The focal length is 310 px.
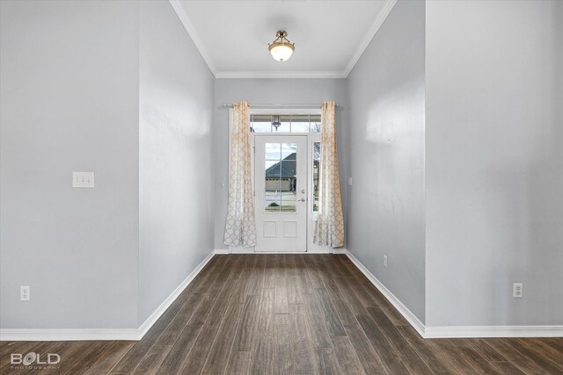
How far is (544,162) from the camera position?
7.84ft

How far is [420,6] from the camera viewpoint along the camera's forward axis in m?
2.45

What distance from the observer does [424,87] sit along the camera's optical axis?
7.77 ft

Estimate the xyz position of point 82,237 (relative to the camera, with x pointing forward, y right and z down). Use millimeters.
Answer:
(2299, -1502, 378)

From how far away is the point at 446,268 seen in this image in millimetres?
2371

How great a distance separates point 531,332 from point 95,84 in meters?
3.88

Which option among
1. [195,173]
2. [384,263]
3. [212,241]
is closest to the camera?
[384,263]

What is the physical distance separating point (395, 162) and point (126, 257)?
8.23 feet

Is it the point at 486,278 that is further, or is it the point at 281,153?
the point at 281,153

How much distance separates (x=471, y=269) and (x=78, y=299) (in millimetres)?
3017

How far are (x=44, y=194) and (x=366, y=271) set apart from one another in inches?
136

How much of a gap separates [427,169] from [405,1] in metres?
1.57

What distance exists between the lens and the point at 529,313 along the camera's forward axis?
241cm

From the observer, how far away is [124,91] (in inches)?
90.5

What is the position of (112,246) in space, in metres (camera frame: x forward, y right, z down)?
(2.31, -1.28, 0.45)

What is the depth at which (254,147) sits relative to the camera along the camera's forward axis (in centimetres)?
515

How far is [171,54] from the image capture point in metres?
3.01

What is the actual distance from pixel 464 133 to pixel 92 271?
3.03m

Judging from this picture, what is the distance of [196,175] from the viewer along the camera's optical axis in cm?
400

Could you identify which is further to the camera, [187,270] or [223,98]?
[223,98]

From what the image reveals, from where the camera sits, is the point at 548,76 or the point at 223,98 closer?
the point at 548,76

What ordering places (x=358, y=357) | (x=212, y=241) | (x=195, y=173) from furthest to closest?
(x=212, y=241)
(x=195, y=173)
(x=358, y=357)

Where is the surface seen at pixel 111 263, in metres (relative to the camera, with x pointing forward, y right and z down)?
(2.31, -1.29, 0.57)
